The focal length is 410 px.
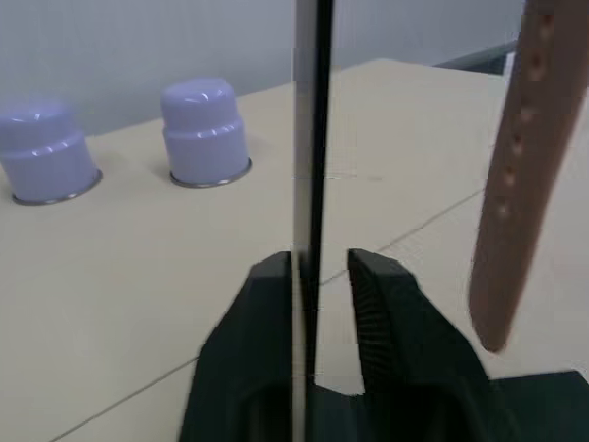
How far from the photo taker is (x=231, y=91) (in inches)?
13.72

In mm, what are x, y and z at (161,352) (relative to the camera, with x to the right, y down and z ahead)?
(-64, 63, 192)

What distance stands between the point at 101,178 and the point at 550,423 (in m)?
0.382

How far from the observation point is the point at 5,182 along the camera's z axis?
393 mm

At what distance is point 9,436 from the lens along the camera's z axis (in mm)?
160

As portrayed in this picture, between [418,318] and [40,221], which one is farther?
[40,221]

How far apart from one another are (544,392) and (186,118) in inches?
11.77

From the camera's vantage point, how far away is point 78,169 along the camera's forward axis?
357 millimetres

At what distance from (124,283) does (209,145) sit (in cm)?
14.6

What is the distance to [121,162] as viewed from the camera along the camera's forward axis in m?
0.415

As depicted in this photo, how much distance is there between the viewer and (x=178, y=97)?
0.329m

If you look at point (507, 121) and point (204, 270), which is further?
point (204, 270)

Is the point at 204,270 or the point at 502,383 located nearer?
the point at 502,383

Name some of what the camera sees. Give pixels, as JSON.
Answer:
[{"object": "stand", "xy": [310, 137]}]

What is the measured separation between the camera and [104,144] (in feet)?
1.543

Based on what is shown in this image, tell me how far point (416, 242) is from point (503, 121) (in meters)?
0.192

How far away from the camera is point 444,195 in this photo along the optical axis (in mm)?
301

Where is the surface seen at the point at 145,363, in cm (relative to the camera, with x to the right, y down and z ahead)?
(-7.0, 6.7, 18.7)
